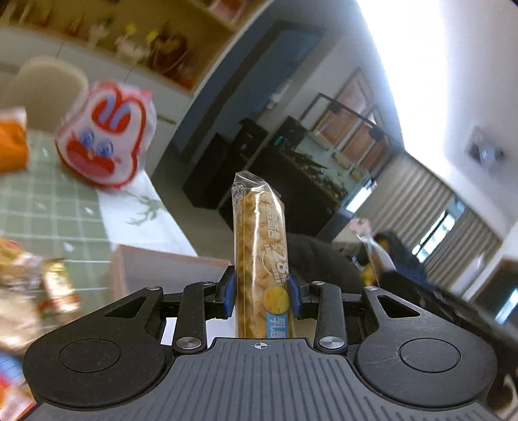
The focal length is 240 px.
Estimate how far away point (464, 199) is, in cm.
295.3
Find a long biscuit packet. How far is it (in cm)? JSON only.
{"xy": [259, 231], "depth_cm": 14.1}
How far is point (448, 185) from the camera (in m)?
3.191
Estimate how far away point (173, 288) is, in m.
0.345
